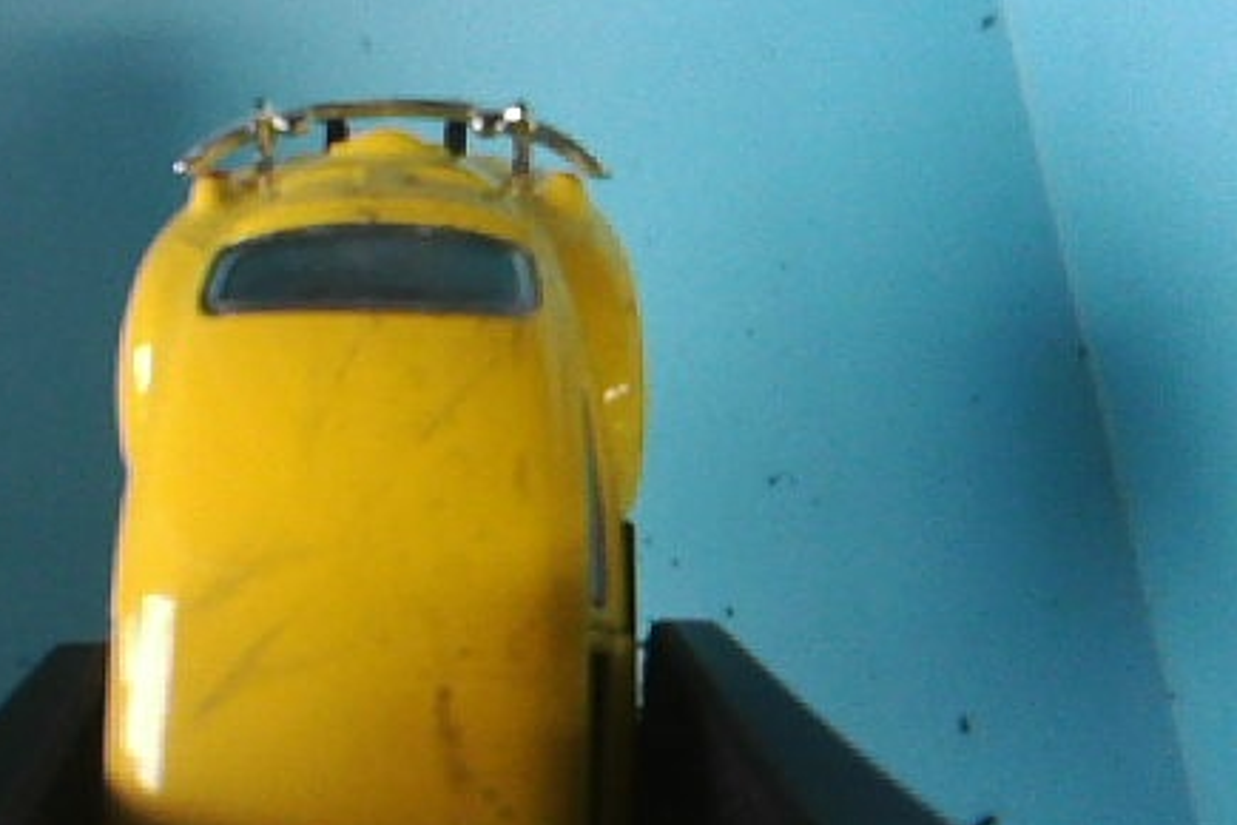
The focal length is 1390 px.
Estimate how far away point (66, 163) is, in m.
0.213
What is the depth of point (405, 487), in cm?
9.5
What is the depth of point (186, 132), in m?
0.215
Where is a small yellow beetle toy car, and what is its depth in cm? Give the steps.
Position in the image: (373, 706)
Edge pixels: (112, 605), (632, 605)
Apparent span = 632 − 112 = 520 px
Actual span ≈ 3.7 cm
Distance from the camera = focal length × actual span / apparent span = 1390 × 3.7 / 520 = 9.9 cm
